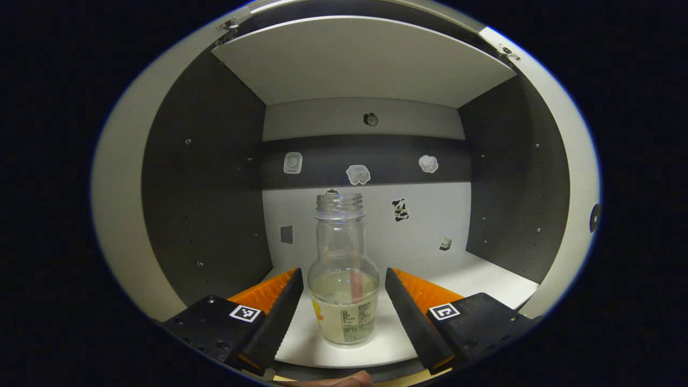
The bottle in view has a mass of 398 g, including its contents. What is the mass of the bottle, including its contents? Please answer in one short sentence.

The mass of the bottle, including its contents, is 398 g.

Tell me how far into the scene point (472, 277) sits, measured from the camera. Use inches. Reply in plain English.

It's 8.8 inches away.

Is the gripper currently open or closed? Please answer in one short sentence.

The gripper is open.

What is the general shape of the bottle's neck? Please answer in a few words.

Roughly cylindrical

Could you work out the distance between point (472, 277) and point (403, 248) in inches? Reply in plain English.

The distance is about 6.8 inches.

Give me the depth of the upright bottle at (344, 280). Use inches. Reply in plain English.

It's 4.4 inches away.

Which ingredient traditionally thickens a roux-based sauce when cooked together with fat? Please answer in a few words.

Wheat flour

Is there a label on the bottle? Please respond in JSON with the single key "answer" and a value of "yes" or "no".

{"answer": "yes"}

I'm wondering how far point (410, 252) is from the upright bottle at (344, 280). Use inches. Reply in plain English.

approx 11.2 inches

